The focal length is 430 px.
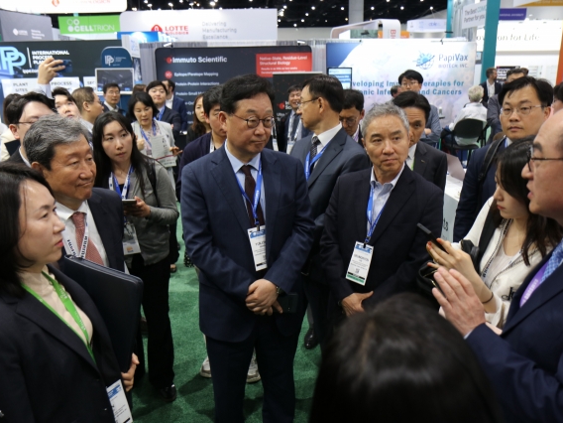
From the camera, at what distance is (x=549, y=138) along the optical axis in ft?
3.62

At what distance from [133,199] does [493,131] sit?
5.89 metres

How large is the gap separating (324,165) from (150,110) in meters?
2.54

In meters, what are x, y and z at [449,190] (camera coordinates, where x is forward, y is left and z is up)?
(3.50, -1.38, 0.18)

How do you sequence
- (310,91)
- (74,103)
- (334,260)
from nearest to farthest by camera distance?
(334,260) < (310,91) < (74,103)

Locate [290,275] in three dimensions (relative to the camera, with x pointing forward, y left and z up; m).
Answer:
(1.90, -0.04, -0.28)

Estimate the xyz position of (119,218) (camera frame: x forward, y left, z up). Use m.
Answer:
(1.99, 0.75, -0.03)

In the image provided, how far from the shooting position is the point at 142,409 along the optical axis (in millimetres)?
2602

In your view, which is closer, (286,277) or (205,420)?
(286,277)

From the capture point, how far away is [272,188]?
1924 millimetres

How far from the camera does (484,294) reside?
1.45 meters

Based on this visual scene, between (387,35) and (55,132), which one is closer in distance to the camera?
(55,132)

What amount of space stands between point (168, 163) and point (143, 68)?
6.94 metres

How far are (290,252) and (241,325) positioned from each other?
1.28 ft

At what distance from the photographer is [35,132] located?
5.80 feet

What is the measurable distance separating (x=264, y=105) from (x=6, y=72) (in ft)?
32.5

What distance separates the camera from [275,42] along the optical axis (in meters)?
9.96

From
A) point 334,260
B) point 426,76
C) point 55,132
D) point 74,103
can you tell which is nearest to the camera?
point 55,132

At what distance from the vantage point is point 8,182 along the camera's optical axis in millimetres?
1167

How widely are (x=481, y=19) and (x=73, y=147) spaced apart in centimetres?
822

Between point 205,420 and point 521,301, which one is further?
point 205,420

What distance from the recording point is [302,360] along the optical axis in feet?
10.0

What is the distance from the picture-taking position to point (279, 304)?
1.93 meters
